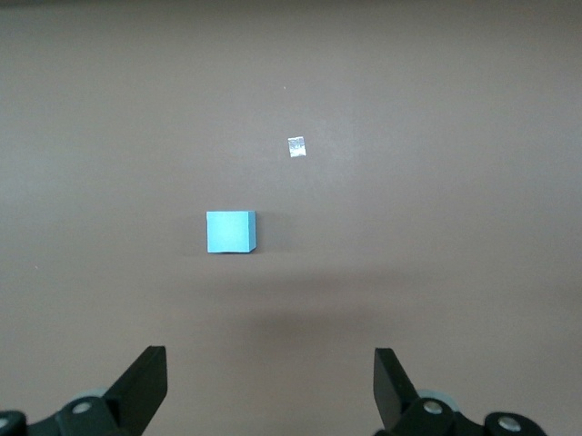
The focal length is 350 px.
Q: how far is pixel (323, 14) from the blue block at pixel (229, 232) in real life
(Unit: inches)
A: Roughly 14.0in.
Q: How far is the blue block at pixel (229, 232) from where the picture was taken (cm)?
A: Roughly 50.0cm.
